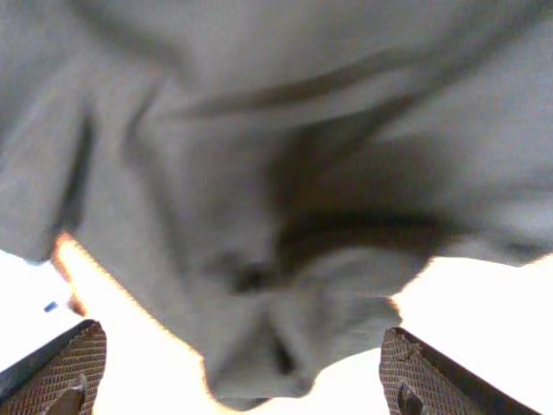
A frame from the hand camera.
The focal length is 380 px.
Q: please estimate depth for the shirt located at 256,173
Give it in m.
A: The distance between the lens and the shirt located at 256,173 is 0.191 metres.
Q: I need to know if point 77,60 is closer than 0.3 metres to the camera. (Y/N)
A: Y
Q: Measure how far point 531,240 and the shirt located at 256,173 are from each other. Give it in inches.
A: The real-world distance between point 531,240 and the shirt located at 256,173 is approximately 5.2 inches.
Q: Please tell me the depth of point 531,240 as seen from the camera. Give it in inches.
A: The depth of point 531,240 is 7.2 inches.
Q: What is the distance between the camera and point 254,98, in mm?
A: Point 254,98 lies at roughly 175 millimetres from the camera.
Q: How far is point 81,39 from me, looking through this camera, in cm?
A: Point 81,39 lies at roughly 17.6 centimetres from the camera.
